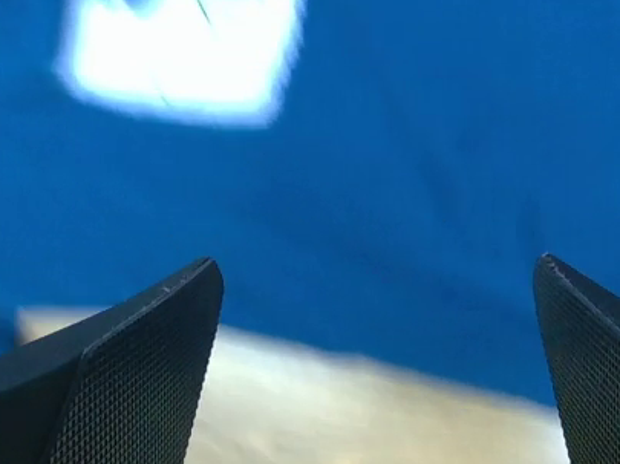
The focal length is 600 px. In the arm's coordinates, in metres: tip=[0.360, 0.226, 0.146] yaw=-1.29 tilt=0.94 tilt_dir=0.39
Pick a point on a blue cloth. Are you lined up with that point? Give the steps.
Blue cloth: pixel (593, 46)
Where the gripper would land if lowered vertically: (427, 250)
Gap right in the image ≈ 0.077 m
Gap up in the image ≈ 0.089 m
Image right, in the arm's axes = (cos(yaw), sin(yaw)) = (cos(-1.29), sin(-1.29)) = (0.277, -0.961)
Image up, in the arm's axes = (-sin(yaw), cos(yaw)) = (0.961, 0.277)
Move = gap right × image right + gap up × image up = 0.077 × (0.277, -0.961) + 0.089 × (0.961, 0.277) = (0.107, -0.049) m
Goal = tip + move = (0.360, 0.226) + (0.107, -0.049) = (0.467, 0.177) m
Length of the move = √(0.107² + (-0.049)²) = 0.118 m
Lined up (within 0.02 m)? 0.118 ≥ 0.02, so no
